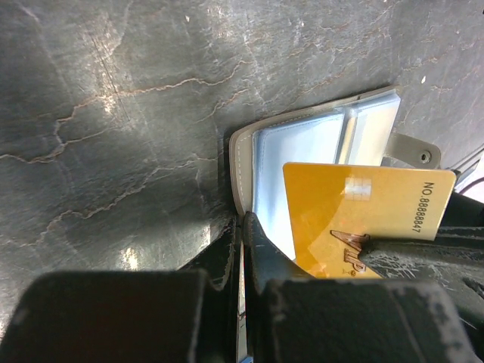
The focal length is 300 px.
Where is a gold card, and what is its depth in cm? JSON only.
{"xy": [343, 206], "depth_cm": 11.8}
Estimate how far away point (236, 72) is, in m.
0.117
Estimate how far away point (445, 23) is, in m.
0.231
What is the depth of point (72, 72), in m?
0.081
